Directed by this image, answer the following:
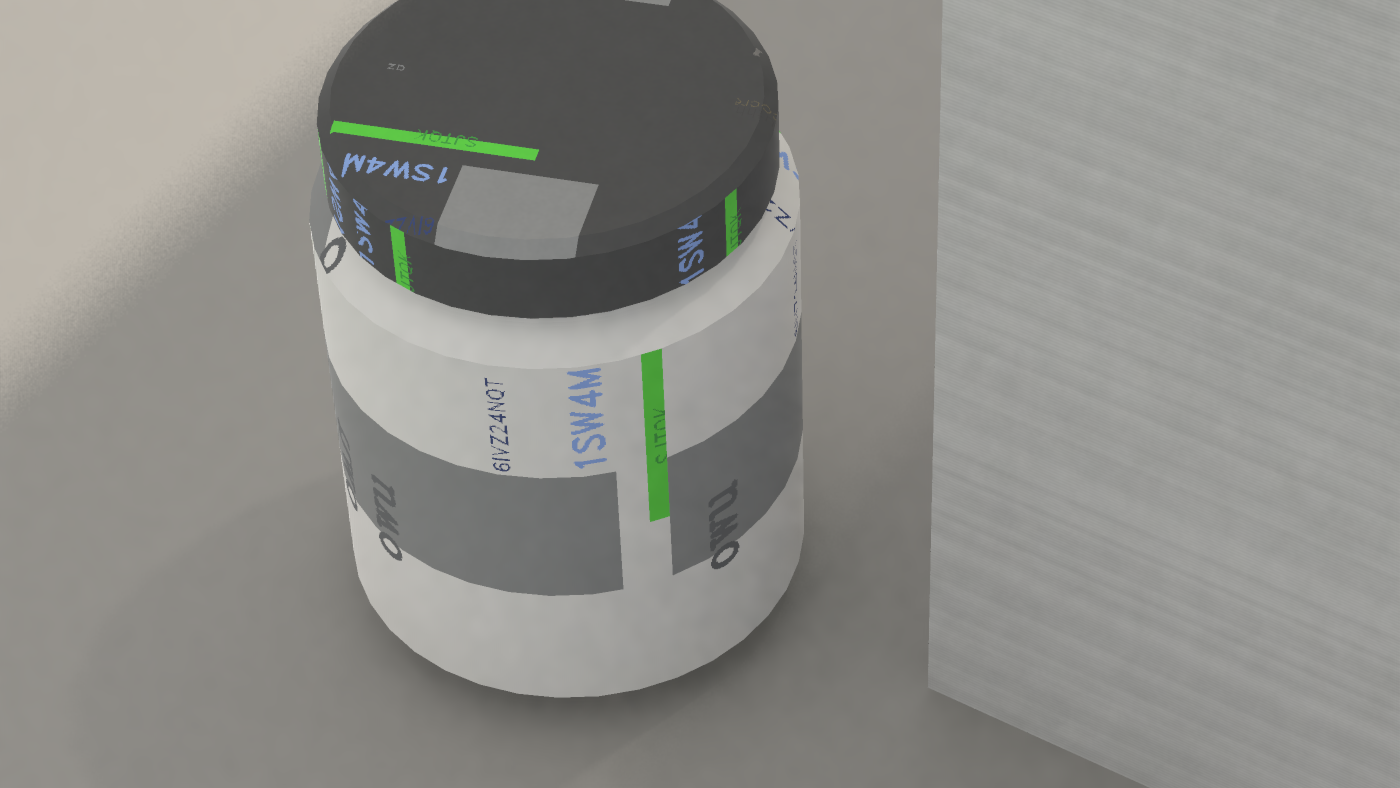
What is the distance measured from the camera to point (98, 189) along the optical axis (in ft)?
2.22

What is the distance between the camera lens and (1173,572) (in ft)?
1.77

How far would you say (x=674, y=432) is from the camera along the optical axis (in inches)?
21.56

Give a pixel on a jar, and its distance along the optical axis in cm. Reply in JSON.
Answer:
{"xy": [563, 334], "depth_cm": 53.3}

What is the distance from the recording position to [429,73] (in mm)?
547

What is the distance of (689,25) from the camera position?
1.816 feet

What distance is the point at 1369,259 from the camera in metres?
0.48

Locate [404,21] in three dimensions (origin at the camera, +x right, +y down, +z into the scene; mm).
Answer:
(-43, -54, 556)

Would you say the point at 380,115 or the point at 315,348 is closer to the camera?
the point at 380,115

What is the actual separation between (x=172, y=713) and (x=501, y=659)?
5.3 cm

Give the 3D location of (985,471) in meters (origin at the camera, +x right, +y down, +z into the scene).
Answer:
(0.041, 0.011, 0.549)

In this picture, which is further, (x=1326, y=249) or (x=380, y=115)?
(x=380, y=115)

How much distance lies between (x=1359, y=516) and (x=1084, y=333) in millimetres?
44

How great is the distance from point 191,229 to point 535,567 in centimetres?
13.6

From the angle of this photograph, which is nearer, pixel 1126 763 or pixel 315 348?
pixel 1126 763

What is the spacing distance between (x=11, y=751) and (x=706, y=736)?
0.348 ft

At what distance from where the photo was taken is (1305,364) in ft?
1.64

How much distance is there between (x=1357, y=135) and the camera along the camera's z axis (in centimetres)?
46.9
